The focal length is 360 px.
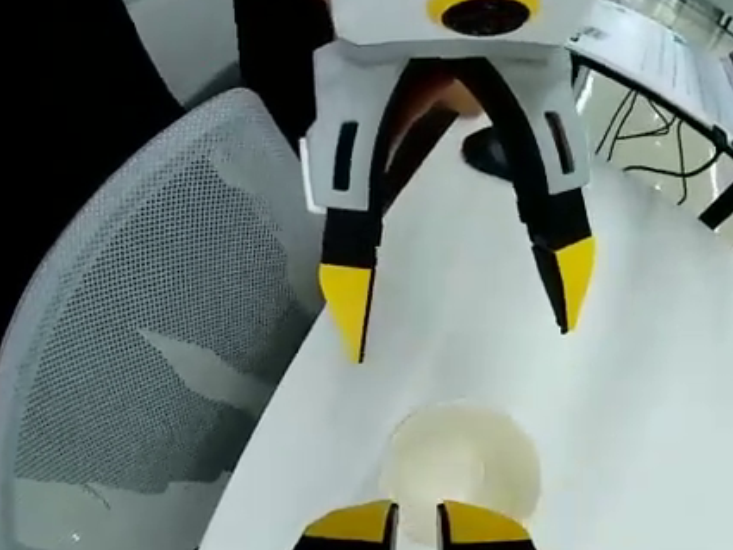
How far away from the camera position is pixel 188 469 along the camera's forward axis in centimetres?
34.5

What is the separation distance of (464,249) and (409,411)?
156 mm

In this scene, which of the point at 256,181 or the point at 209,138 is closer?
the point at 209,138

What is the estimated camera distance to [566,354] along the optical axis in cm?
27.4

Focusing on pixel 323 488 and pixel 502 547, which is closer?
pixel 502 547

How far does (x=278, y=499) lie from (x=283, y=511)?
0.42 inches

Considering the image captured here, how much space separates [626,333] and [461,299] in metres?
0.168

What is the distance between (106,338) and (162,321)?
56 millimetres

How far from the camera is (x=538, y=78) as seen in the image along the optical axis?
0.381ft

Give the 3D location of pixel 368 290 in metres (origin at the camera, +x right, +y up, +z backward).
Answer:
(0.001, -0.006, -0.149)

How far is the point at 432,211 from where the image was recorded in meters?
0.351

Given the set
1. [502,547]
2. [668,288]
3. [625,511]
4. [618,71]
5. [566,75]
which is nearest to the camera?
[502,547]

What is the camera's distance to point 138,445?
0.278 metres

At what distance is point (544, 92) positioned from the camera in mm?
118

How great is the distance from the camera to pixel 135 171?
22.1 centimetres

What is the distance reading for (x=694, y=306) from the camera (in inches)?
11.04

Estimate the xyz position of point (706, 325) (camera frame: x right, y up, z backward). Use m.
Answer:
(0.373, -0.039, -0.269)

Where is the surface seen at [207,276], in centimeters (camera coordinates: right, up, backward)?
(-13.6, 0.2, -29.1)

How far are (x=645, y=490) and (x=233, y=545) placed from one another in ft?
1.201

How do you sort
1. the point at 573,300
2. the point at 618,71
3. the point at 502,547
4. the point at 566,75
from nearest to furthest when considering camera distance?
the point at 502,547
the point at 566,75
the point at 573,300
the point at 618,71

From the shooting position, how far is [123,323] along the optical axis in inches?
9.87

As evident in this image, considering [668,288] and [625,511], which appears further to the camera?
[668,288]

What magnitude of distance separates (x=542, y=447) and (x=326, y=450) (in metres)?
0.174
